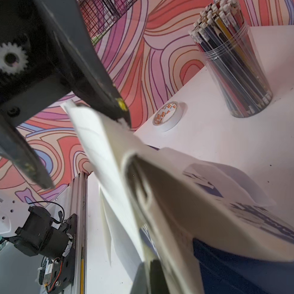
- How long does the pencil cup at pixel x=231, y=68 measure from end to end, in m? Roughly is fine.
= 0.15
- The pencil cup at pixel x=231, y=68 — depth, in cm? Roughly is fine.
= 35
